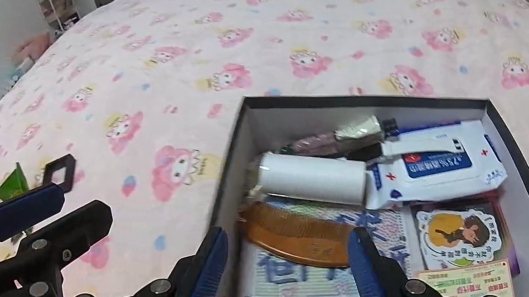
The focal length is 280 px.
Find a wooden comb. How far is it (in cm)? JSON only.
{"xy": [300, 240], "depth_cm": 24.3}
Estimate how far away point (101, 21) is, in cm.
81.8
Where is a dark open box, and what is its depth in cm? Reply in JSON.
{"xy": [363, 100], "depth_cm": 27.8}
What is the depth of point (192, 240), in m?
0.28
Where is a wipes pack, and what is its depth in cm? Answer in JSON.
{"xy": [440, 167], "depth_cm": 24.8}
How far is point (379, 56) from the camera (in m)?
0.47
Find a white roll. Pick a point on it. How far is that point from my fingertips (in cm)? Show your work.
Where the fingertips would meet: pixel (288, 236), depth ≈ 12.9 cm
White roll: pixel (313, 179), depth ≈ 25.2 cm
Ahead = object depth − fingertip depth = 25.2 − 12.9 = 12.3 cm
Right of the fingertips ≈ 2.4 cm
Down from the fingertips ≈ -1.9 cm
Straight-line distance = √(ahead² + right² + down²) = √(12.3² + 2.4² + (-1.9)²) = 12.7 cm
